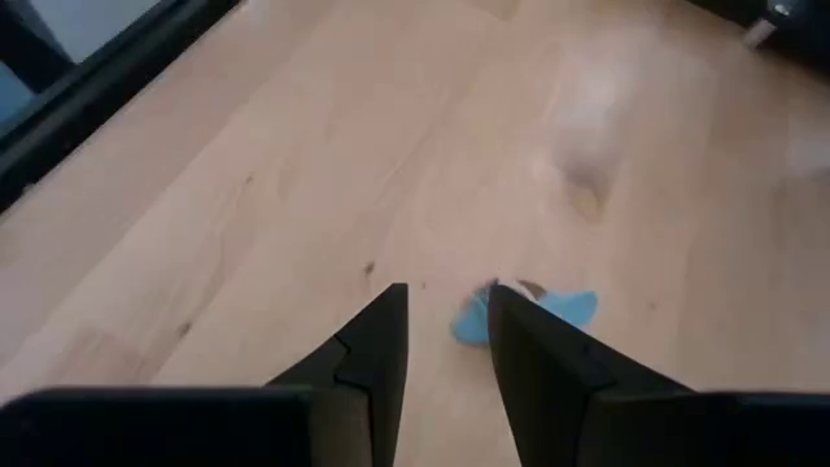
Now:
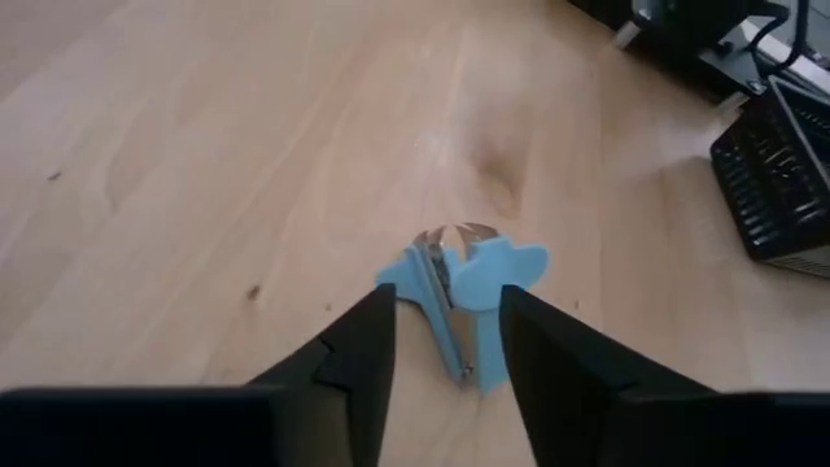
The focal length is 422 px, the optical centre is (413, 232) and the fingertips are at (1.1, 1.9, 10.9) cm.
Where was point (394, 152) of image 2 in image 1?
[489, 159]
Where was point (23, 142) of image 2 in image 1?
[233, 156]
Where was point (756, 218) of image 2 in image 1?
out of view
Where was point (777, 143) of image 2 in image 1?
out of view
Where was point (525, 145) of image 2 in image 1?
[618, 154]
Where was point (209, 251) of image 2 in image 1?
[340, 236]
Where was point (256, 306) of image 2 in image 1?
[369, 280]
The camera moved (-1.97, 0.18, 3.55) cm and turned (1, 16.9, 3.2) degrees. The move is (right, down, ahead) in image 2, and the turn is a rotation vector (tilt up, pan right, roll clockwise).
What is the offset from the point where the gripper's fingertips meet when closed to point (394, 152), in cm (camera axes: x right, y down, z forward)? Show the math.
In image 1: (489, 159)
Lens distortion: small
Without the rotation = (489, 159) rotated by (-1, -16.9, -3.2) degrees = (360, 167)
Disparity in x = 360 - 394 = -34 px
Pixels from centre = 360 - 413 = -53 px
Depth = (focal length * move right - pixels from centre * move ahead) / disparity = (422 * (-1.97) - (-53) * 3.55) / (-34) = (-831.34 - (-188.15)) / (-34) = -643.19 / (-34) = 18.9 cm
Right of the camera = (x - centre x) * depth / focal length = (394 - 413) * 18.9 / 422 = -0.9 cm
Down from the camera = (y - centre y) * depth / focal length = (152 - 232) * 18.9 / 422 = -3.6 cm
Offset = (right, down, depth) - fingertips = (-0.9, -3.6, 18.9) - (1.1, 1.9, 10.9) = (-2.0, -5.5, 8.0) cm
Would the fingertips close on that exact spot? no
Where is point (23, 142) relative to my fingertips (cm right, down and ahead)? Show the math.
In image 1: (233, 156)
Lens distortion: small
Without the rotation = (233, 156) rotated by (-1, -16.9, -3.2) degrees = (55, 165)
Disparity in x = 55 - 23 = 32 px
Pixels from centre = 55 - 413 = -358 px
Depth = (focal length * move right - pixels from centre * move ahead) / disparity = (422 * (-1.97) - (-358) * 3.55) / 32 = (-831.34 - (-1270.9)) / 32 = 439.56 / 32 = 13.7 cm
Right of the camera: about -12.8 cm
Down from the camera: about -3.0 cm
Offset = (right, down, depth) - fingertips = (-12.8, -3.0, 13.7) - (1.1, 1.9, 10.9) = (-13.9, -4.9, 2.8) cm
Would the fingertips close on that exact spot? no
